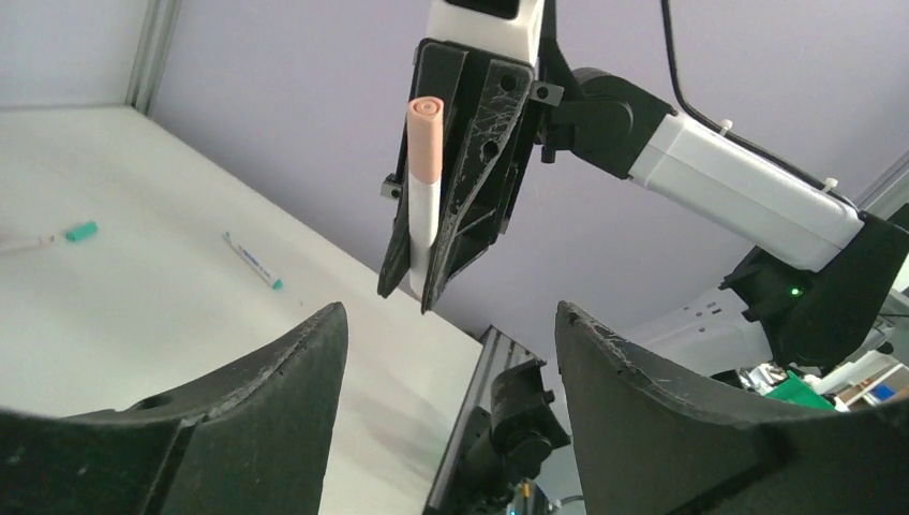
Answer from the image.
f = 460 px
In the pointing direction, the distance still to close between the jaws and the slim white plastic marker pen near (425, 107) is 63 mm.
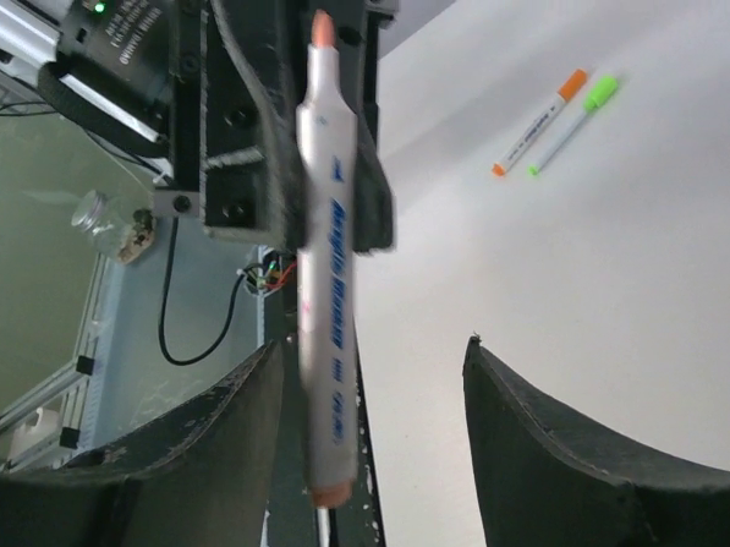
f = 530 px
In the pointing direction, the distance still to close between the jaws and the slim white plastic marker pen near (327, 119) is 35 mm.
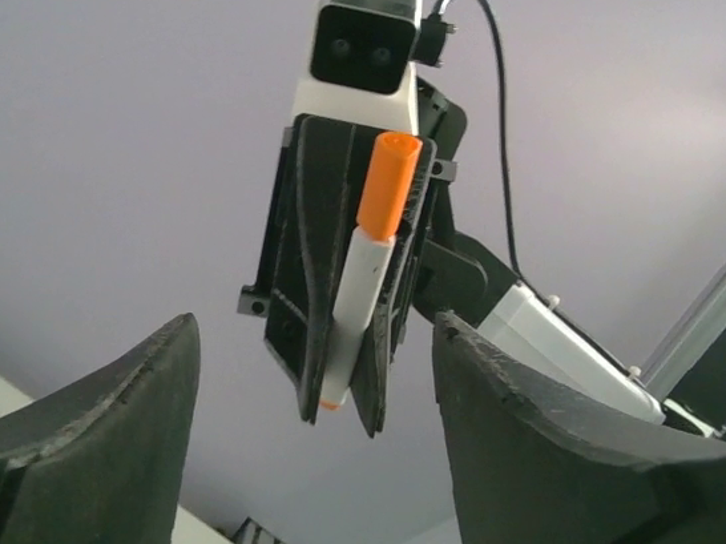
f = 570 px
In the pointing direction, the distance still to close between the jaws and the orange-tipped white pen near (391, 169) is 35 mm.
